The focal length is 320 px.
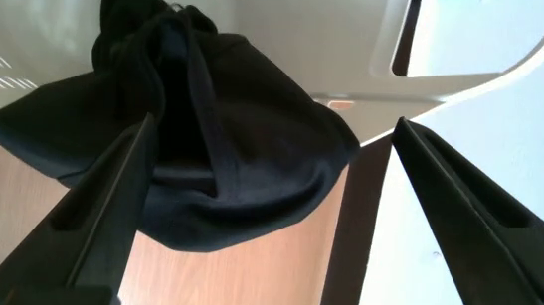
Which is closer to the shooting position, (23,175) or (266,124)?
(266,124)

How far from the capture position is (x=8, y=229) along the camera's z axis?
40.9cm

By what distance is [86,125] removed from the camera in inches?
6.59

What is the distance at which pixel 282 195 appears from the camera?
19.0 centimetres

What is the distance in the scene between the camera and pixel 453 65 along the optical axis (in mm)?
546

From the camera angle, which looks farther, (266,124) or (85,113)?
(266,124)

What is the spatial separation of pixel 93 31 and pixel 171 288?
16.17 inches

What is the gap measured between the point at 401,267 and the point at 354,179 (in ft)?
0.61

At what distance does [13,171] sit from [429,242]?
2.039 ft

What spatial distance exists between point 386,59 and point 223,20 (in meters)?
0.28

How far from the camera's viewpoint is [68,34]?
0.38 metres

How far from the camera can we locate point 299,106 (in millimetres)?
217

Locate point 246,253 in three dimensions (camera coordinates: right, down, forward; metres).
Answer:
(-0.047, 0.186, 0.596)

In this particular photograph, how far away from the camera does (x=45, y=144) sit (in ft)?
0.50

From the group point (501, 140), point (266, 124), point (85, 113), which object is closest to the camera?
point (85, 113)

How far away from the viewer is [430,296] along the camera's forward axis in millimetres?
531

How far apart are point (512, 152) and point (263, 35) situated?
14.84 inches

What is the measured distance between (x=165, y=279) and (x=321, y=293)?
0.35m

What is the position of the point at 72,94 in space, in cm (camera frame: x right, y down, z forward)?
(-11.3, -3.3, 17.6)

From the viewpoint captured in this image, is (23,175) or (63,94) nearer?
(63,94)

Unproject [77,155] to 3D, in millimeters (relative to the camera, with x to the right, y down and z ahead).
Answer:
(-97, 2, 155)

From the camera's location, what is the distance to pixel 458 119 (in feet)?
1.73

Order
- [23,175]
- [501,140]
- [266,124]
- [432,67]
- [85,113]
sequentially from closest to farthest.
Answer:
1. [85,113]
2. [266,124]
3. [23,175]
4. [501,140]
5. [432,67]
